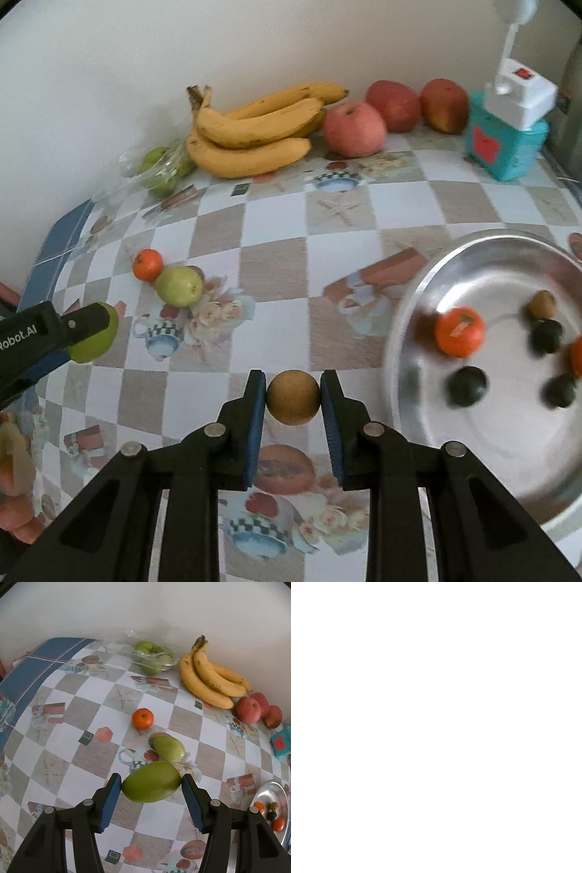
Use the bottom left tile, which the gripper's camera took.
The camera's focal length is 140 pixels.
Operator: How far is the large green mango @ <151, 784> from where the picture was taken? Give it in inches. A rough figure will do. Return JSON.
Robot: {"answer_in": 4}
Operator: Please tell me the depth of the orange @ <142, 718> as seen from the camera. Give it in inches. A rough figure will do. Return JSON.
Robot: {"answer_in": 9}
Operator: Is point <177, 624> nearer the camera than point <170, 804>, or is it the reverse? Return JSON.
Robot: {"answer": "point <170, 804>"}
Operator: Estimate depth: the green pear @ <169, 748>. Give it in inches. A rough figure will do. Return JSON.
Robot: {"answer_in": 8}
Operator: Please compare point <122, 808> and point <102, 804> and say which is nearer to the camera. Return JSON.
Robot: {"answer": "point <102, 804>"}
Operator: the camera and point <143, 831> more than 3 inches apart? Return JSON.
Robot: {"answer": true}
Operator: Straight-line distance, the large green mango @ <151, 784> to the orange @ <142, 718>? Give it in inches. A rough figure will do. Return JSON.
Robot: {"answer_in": 6}
